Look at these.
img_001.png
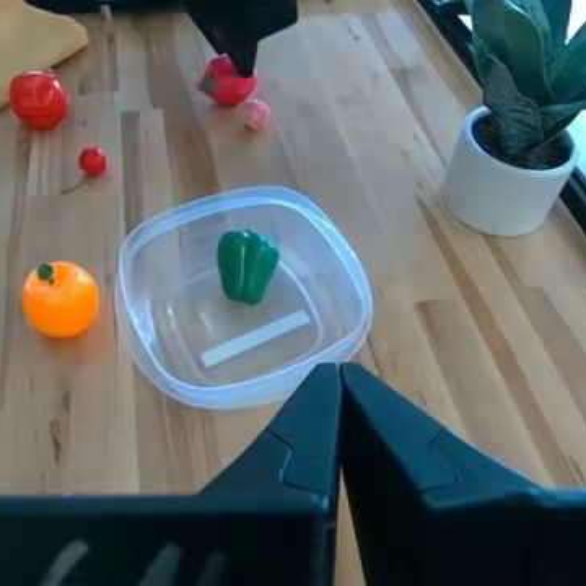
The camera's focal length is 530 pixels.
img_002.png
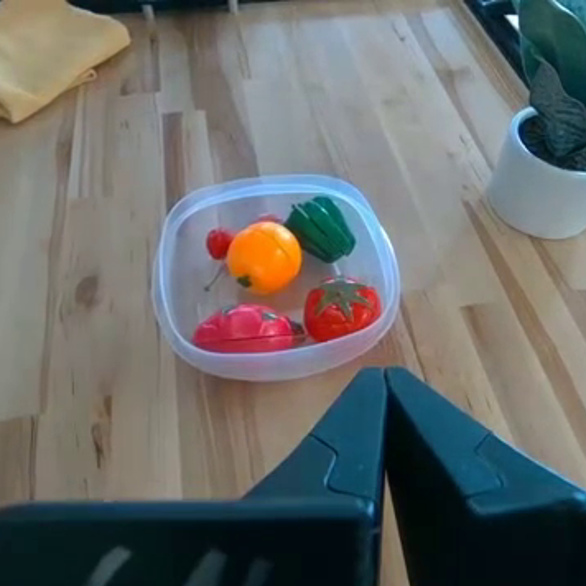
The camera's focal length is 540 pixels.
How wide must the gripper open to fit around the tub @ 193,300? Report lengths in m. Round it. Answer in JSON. {"estimate_m": 0.19}
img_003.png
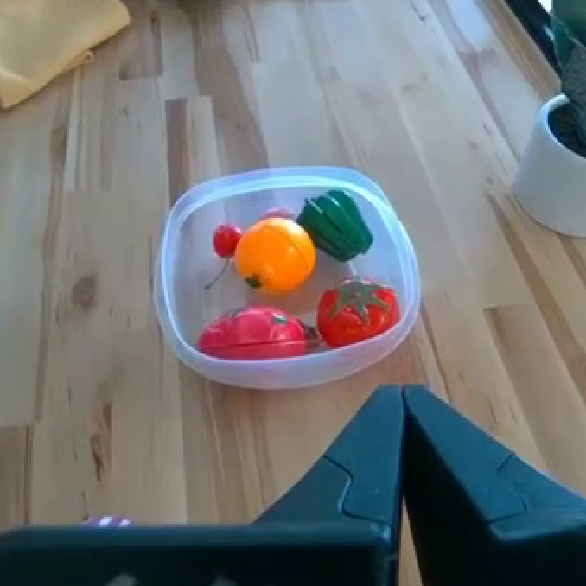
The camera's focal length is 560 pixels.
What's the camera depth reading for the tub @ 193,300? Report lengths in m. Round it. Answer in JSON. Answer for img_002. {"estimate_m": 0.43}
